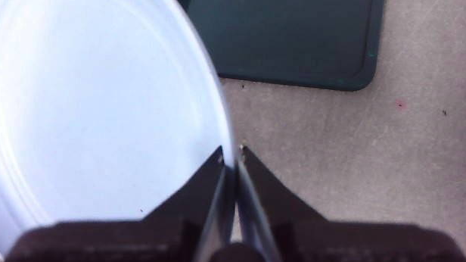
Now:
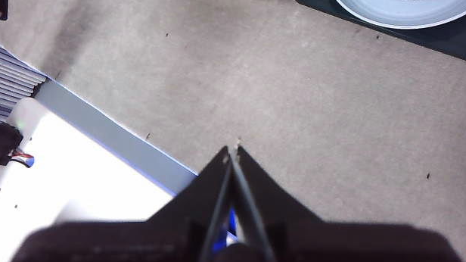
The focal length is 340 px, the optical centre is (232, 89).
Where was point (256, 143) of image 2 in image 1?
hidden
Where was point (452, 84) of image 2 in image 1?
[324, 118]
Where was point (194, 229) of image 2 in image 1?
on the gripper
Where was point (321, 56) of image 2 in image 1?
hidden
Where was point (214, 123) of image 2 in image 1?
hidden
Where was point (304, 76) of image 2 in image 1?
hidden
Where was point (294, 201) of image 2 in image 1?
on the gripper
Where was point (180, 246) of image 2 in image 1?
on the gripper
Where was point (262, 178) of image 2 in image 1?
on the gripper
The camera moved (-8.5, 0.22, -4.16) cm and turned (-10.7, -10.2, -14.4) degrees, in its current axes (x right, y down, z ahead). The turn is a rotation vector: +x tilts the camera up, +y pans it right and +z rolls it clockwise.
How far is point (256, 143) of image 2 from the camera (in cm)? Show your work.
Match in image 1: hidden, so can't triangulate
Depth by eye ≈ 42.3 cm
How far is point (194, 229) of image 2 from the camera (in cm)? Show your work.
Match in image 1: it moves with the camera, so can't triangulate
Depth by eye ≈ 6.2 cm
